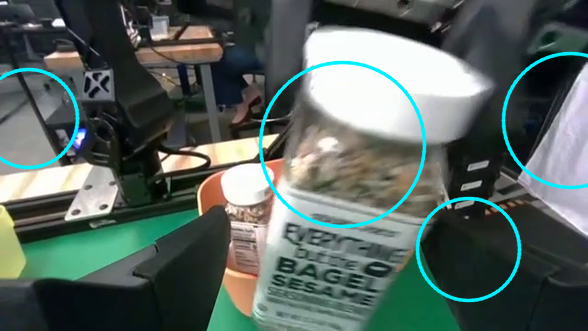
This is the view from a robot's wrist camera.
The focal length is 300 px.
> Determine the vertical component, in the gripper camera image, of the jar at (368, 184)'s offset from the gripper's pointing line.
0.023 metres up
